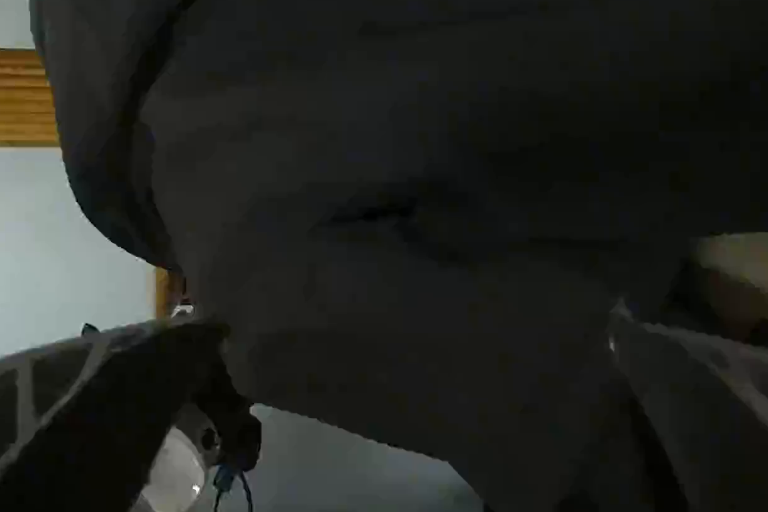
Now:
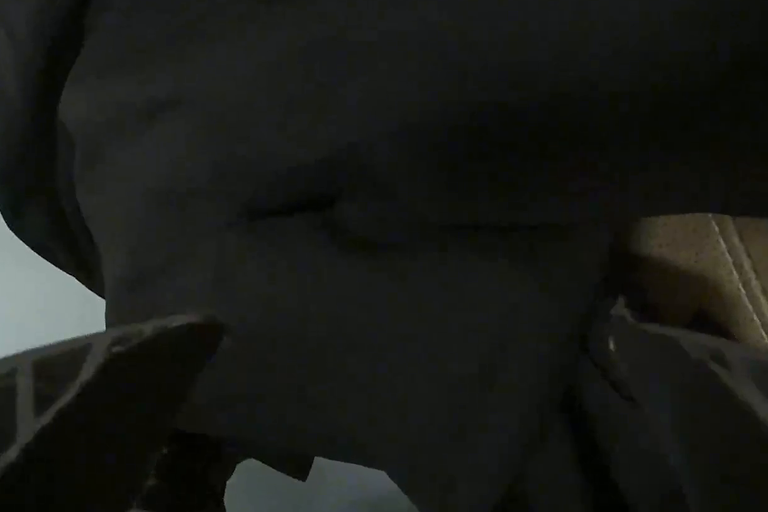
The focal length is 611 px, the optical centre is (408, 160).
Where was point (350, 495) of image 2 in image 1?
[374, 484]
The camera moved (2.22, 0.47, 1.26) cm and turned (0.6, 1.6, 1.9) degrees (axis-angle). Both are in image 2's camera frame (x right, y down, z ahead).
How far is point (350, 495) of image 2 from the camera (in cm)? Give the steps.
In image 1: (374, 484)
Lens distortion: too large to triangulate
Depth ≈ 107.4 cm
